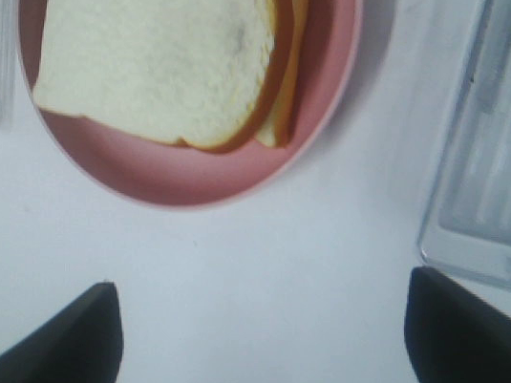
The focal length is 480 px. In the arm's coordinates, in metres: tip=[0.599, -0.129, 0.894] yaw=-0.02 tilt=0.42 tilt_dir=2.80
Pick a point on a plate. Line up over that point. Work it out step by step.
Plate: at (153, 173)
Going straight down, the gripper lands at: (360, 181)
Offset right in the image: about -0.124 m
Offset up in the image: about -0.003 m
Image right, in the arm's axes = (cos(yaw), sin(yaw)) = (cos(-0.02), sin(-0.02)) = (1.000, -0.020)
Image up, in the arm's axes = (-sin(yaw), cos(yaw)) = (0.020, 1.000)
Move = offset right * image right + offset up * image up = -0.124 * (1.000, -0.020) + (-0.003) * (0.020, 1.000) = (-0.124, -0.001) m
New position = tip + move = (0.599, -0.129) + (-0.124, -0.001) = (0.475, -0.130) m
Distance to move = sqrt((-0.124)^2 + (-0.001)^2) = 0.124 m
Already lined up (within 0.02 m)? 0.124 >= 0.02, so no
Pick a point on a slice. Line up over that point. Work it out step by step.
Slice: at (174, 59)
Going straight down, the gripper lands at: (360, 181)
Offset right in the image: about -0.084 m
Offset up in the image: about 0.062 m
Image right, in the arm's axes = (cos(yaw), sin(yaw)) = (cos(-0.02), sin(-0.02)) = (1.000, -0.020)
Image up, in the arm's axes = (-sin(yaw), cos(yaw)) = (0.020, 1.000)
Move = offset right * image right + offset up * image up = -0.084 * (1.000, -0.020) + 0.062 * (0.020, 1.000) = (-0.083, 0.064) m
New position = tip + move = (0.599, -0.129) + (-0.083, 0.064) = (0.516, -0.065) m
Distance to move = sqrt((-0.083)^2 + 0.064^2) = 0.105 m
Already lined up (within 0.02 m)? 0.105 >= 0.02, so no
